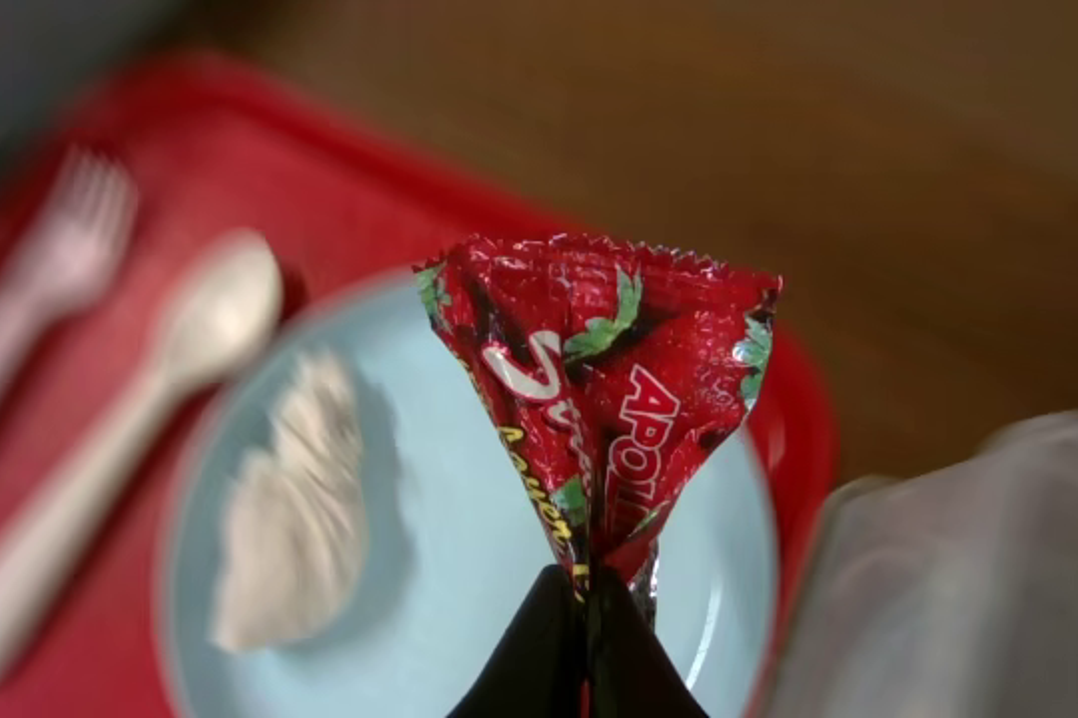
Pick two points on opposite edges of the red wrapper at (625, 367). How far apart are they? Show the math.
Physical size ≈ 4.5 cm
Opposite edges: (500, 435), (779, 285)
Size in the image = √((779 - 500)² + (435 - 285)²) = 317 px
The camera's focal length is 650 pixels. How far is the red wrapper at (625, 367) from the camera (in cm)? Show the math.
Depth = focal length · physical size / size in the image = 650 · 4.5 / 317 = 9.2 cm
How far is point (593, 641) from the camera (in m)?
0.071
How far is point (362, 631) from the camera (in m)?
0.204
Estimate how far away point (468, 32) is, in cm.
28.4
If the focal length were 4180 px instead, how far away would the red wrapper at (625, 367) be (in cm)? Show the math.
Depth = focal length · physical size / size in the image = 4180 · 4.5 / 317 = 59.3 cm
